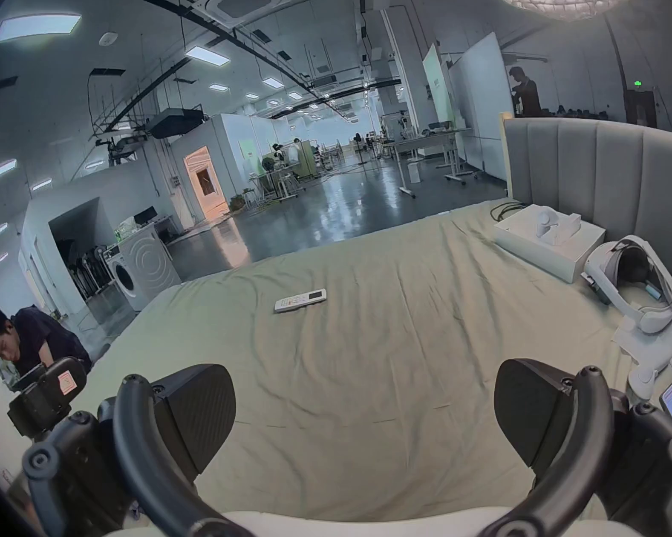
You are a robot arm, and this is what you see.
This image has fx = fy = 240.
Q1. Can you tell how far the spot at pixel (339, 434) is from the camera? A rough figure will do. Answer in a sentence.
A1. Seen from the camera, the spot at pixel (339, 434) lies at a depth of 0.3 m.

Q2. Can you tell how far the spot at pixel (174, 245) is from the camera? A rough figure will do. Answer in a sentence.
A2. Seen from the camera, the spot at pixel (174, 245) lies at a depth of 5.7 m.

Q3. Can you tell how far the spot at pixel (255, 135) is from the camera? A rough figure will do. Answer in a sentence.
A3. Seen from the camera, the spot at pixel (255, 135) lies at a depth of 6.6 m.

Q4. Can you tell how far the spot at pixel (348, 362) is from the camera? A rough figure will do. Answer in a sentence.
A4. Seen from the camera, the spot at pixel (348, 362) lies at a depth of 0.5 m.

Q5. Can you tell how far the spot at pixel (216, 113) is from the camera? A rough figure will do. Answer in a sentence.
A5. Seen from the camera, the spot at pixel (216, 113) lies at a depth of 6.0 m.

Q6. Can you tell how far the spot at pixel (435, 427) is from the camera? A rough figure will do. Answer in a sentence.
A6. Seen from the camera, the spot at pixel (435, 427) lies at a depth of 0.3 m.

Q7. Could you estimate how far the spot at pixel (206, 221) is from the camera? A rough figure will do. Answer in a sentence.
A7. The scene depth at the spot at pixel (206, 221) is 6.8 m.

Q8. What is the direct line distance between the spot at pixel (206, 221) and the spot at pixel (174, 245)? A rough figure will do. Answer in a sentence.
A8. Going straight from the spot at pixel (206, 221) to the spot at pixel (174, 245) covers 1.4 m.

